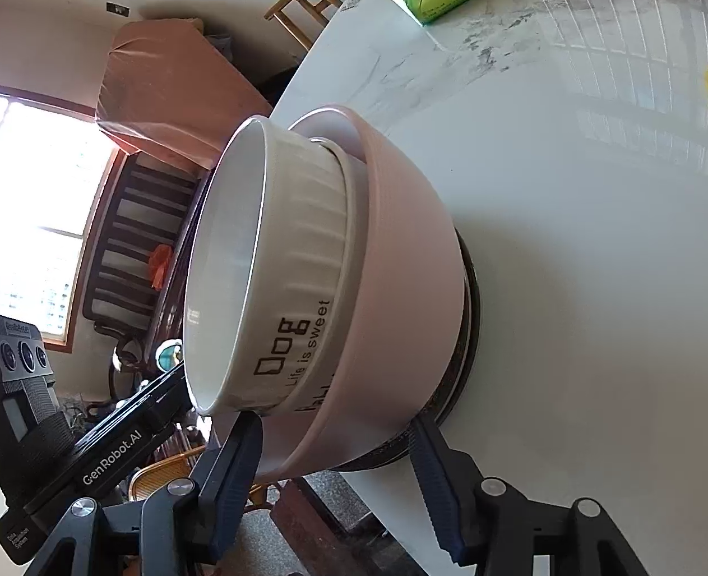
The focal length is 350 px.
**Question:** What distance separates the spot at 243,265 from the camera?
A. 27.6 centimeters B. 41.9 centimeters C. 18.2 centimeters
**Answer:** C

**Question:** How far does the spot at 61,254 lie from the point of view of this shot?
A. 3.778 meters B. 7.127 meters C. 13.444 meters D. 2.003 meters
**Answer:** D

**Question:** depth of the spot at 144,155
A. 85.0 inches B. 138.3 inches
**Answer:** A

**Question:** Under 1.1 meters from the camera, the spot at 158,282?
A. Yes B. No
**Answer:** B

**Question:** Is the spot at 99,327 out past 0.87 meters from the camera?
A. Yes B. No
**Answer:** A

